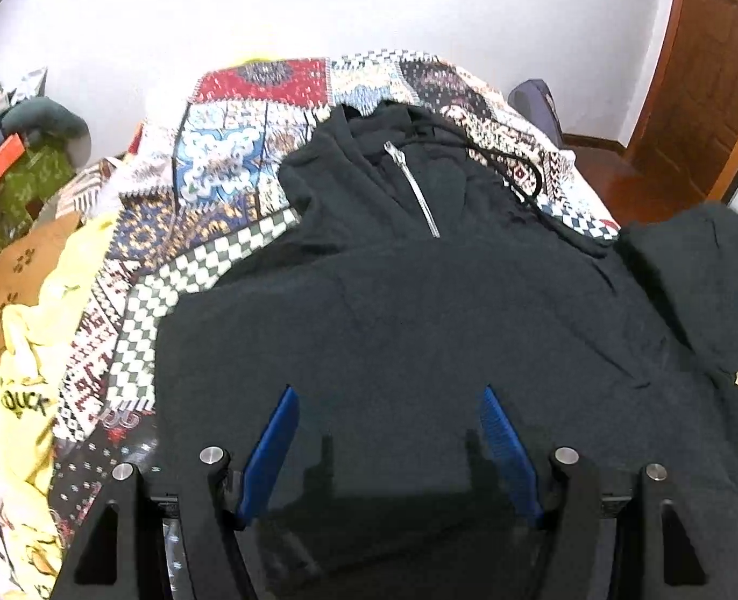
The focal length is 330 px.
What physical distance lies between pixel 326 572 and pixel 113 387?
26.5 cm

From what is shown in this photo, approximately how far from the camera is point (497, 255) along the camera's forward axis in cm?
25.5

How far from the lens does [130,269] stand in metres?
0.350

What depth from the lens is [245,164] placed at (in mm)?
427

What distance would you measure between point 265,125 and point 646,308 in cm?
54.0

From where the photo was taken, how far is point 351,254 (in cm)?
25.3

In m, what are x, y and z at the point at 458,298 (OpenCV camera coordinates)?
(0.064, -0.001, 0.229)

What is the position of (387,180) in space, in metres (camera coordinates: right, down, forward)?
(0.016, -0.108, 0.284)

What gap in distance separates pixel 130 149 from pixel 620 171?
213.5 centimetres

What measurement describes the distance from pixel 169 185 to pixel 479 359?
1.494ft

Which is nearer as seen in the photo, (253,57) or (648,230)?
(648,230)

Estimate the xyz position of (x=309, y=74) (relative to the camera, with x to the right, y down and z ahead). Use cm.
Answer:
(-12.3, -43.7, 52.7)

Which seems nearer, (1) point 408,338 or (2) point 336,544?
(2) point 336,544

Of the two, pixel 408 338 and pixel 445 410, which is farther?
pixel 408 338

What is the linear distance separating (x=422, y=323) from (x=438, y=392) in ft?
0.164

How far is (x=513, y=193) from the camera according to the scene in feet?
0.961

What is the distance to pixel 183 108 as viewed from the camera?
0.401 metres

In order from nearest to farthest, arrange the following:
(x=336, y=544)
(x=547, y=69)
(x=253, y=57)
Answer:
(x=336, y=544) < (x=253, y=57) < (x=547, y=69)

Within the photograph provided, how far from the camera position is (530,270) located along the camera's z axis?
25.3 centimetres

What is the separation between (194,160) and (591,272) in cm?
50.6

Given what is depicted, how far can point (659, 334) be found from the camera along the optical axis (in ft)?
0.724

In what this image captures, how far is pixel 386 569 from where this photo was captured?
125mm

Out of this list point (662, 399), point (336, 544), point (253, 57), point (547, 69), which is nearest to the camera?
point (336, 544)
